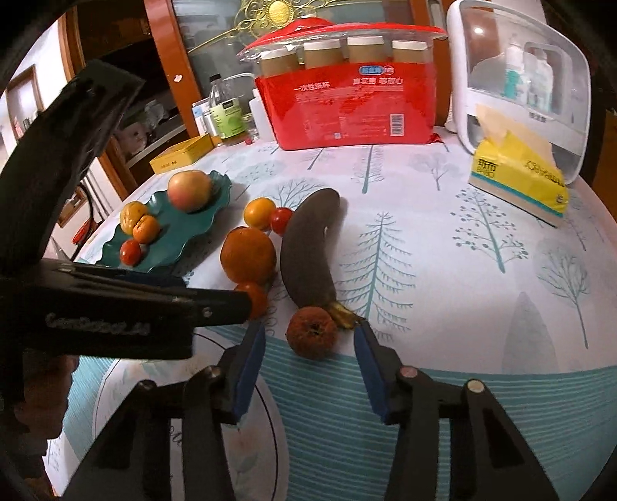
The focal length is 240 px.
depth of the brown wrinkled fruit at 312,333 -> Approx. 131 mm.
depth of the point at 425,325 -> Approx. 143 mm.
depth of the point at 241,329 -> Approx. 170 mm.
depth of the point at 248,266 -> Approx. 169 mm.
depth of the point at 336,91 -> Approx. 282 mm.
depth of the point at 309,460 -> Approx. 100 mm.
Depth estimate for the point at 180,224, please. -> Approx. 286 mm.
